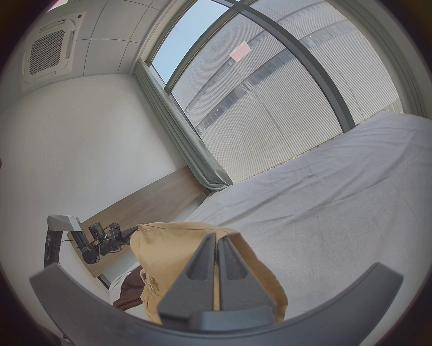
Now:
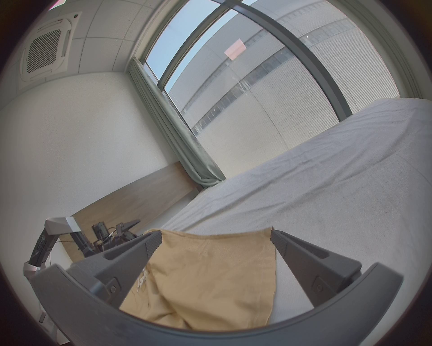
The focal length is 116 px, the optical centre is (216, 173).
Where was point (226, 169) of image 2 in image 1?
[232, 172]
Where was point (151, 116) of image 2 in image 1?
[158, 120]
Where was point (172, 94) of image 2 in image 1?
[179, 98]
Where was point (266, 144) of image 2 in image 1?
[273, 151]
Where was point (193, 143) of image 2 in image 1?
[200, 148]
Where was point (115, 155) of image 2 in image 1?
[124, 160]
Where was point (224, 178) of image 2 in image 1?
[231, 183]
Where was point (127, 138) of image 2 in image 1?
[136, 142]
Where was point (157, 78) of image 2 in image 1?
[164, 82]
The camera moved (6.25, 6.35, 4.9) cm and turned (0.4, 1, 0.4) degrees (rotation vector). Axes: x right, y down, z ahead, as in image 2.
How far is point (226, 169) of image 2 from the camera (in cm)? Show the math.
In image 1: (232, 172)
Lens distortion: small
Corrected for the turn = (232, 172) rotated by (-0.4, -1, -0.4) degrees = (230, 173)
Shift in x = 230 − 226 = 4 px, too small to triangulate
Depth by eye ≈ 133.3 cm
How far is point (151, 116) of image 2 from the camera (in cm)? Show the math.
In image 1: (158, 120)
Lens distortion: too large to triangulate
Depth by eye ≈ 141.6 cm
